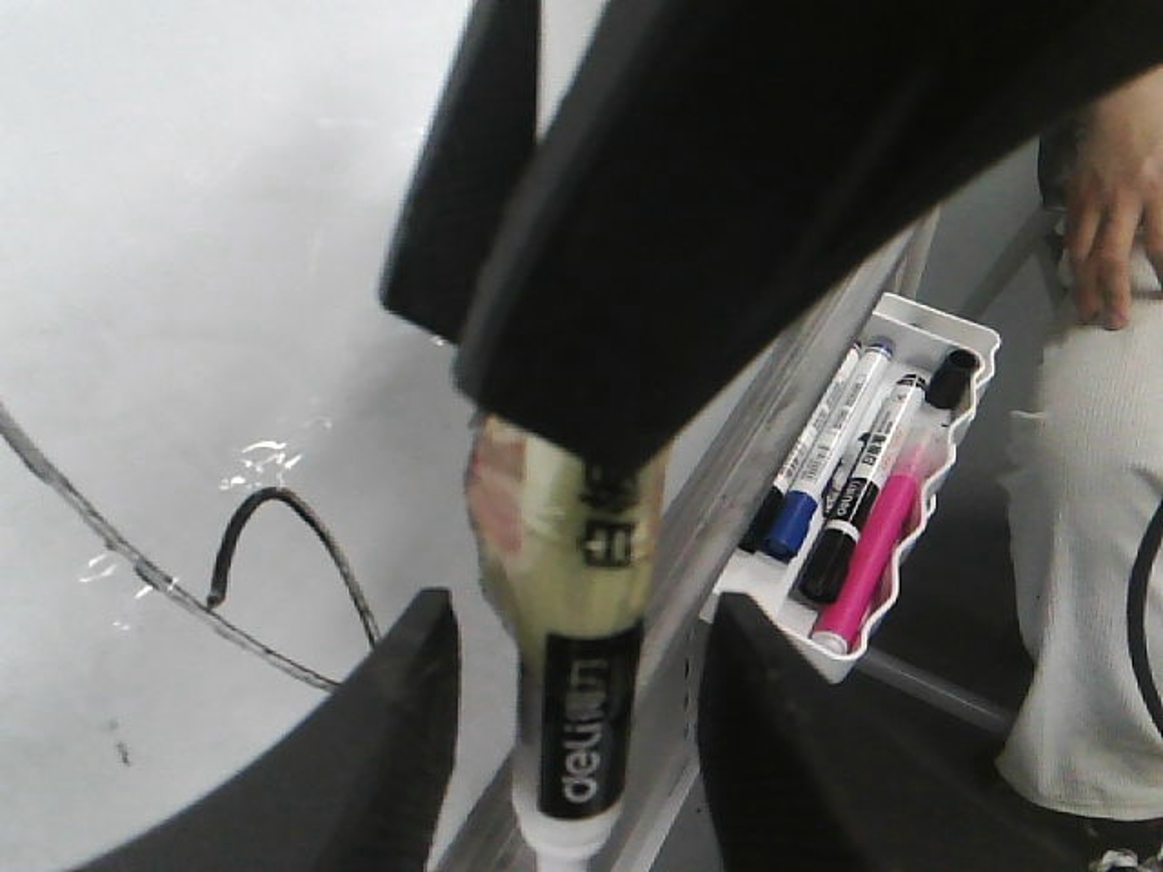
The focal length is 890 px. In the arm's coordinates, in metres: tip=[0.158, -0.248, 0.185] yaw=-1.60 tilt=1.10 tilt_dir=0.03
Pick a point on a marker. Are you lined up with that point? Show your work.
Marker: pixel (582, 691)
Spot straight below the gripper: (579, 654)
Error right in the image ≈ 0.001 m
Error up in the image ≈ -0.011 m
Image right, in the arm's axes = (cos(yaw), sin(yaw)) = (cos(-1.60), sin(-1.60)) = (-0.029, -1.000)
Image up, in the arm's axes = (-sin(yaw), cos(yaw)) = (1.000, -0.029)
Move = error right × image right + error up × image up = 0.001 × (-0.029, -1.000) + (-0.011) × (1.000, -0.029) = (-0.011, -0.001) m
Goal = tip + move = (0.158, -0.248) + (-0.011, -0.001) = (0.147, -0.249) m
Distance to move = √((-0.011)² + (-0.001)²) = 0.011 m
Lined up (within 0.02 m)? 0.011 < 0.02, so yes
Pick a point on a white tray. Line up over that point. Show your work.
White tray: pixel (838, 662)
Spot straight below the gripper: (579, 654)
Error right in the image ≈ 0.084 m
Error up in the image ≈ 0.109 m
Image right, in the arm's axes = (cos(yaw), sin(yaw)) = (cos(-1.60), sin(-1.60)) = (-0.029, -1.000)
Image up, in the arm's axes = (-sin(yaw), cos(yaw)) = (1.000, -0.029)
Move = error right × image right + error up × image up = 0.084 × (-0.029, -1.000) + 0.109 × (1.000, -0.029) = (0.107, -0.087) m
Goal = tip + move = (0.158, -0.248) + (0.107, -0.087) = (0.265, -0.335) m
Distance to move = √(0.107² + (-0.087)²) = 0.138 m
Lined up already (within 0.02 m)? 0.138 ≥ 0.02, so no
